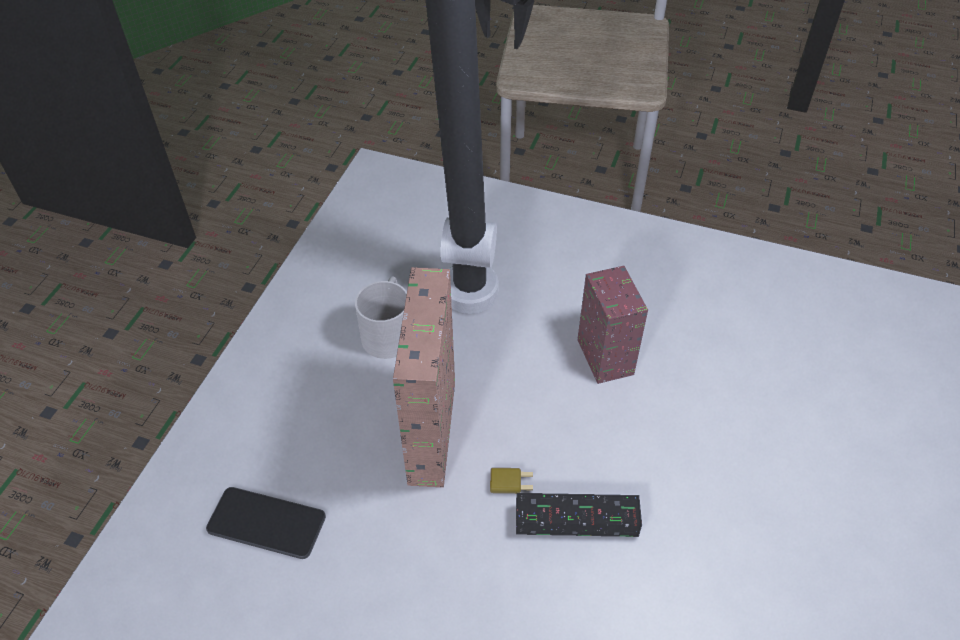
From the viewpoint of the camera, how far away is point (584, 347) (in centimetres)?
144.9

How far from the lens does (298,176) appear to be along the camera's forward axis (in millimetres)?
2766

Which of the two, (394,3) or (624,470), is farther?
(394,3)

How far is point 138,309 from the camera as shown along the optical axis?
242.2 centimetres

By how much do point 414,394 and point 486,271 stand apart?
42.8cm

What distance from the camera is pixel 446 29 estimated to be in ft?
3.374

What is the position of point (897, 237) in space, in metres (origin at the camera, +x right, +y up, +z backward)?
(1.212, 0.239, -2.581)

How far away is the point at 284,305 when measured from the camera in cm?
153.4

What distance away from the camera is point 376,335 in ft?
4.638

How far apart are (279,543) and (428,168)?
0.822m

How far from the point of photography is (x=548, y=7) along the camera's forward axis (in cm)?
253.0

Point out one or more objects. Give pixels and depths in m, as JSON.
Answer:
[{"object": "plug", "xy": [508, 480], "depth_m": 1.295}]

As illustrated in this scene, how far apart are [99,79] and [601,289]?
1474 mm

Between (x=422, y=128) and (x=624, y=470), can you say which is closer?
(x=624, y=470)

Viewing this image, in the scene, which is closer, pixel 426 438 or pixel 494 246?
pixel 426 438

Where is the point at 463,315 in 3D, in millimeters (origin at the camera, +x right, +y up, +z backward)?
(-28, 8, -1517)

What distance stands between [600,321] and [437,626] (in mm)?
495

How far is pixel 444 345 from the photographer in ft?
3.922
